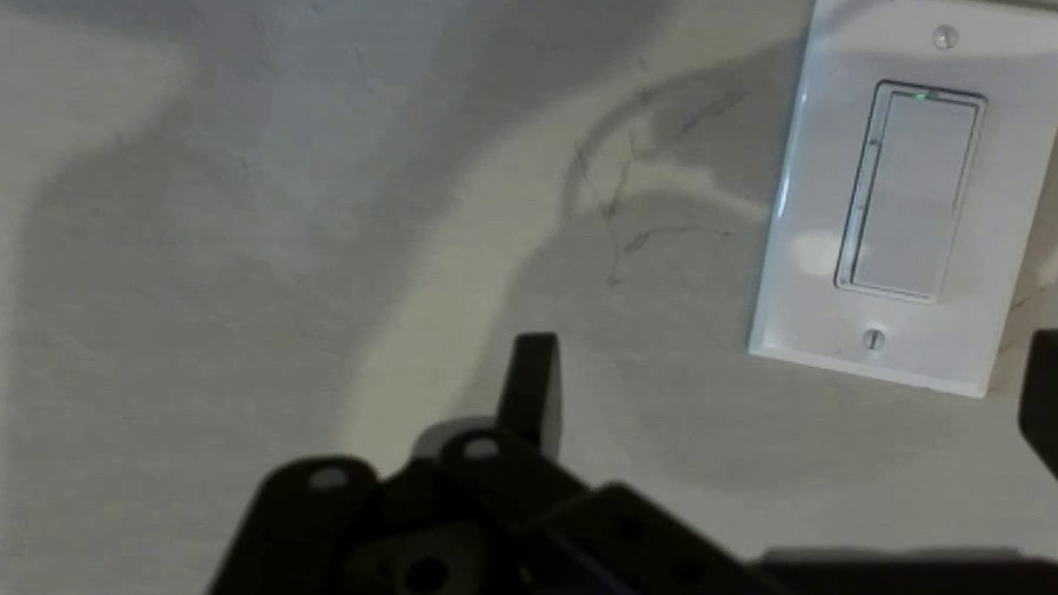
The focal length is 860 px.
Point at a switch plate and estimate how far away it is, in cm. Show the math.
Pixel: (905, 205)
Opposite edges: (785, 157), (1035, 207)
Apparent size = sqrt((1035 - 785)**2 + (207 - 157)**2) = 255 px
True size ~ 7.8 cm
Distance from the camera = focal length * true size / apparent size = 860 * 7.8 / 255 = 26.3 cm
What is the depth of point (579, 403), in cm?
30.7
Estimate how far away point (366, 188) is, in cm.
29.9
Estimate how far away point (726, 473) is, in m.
0.31
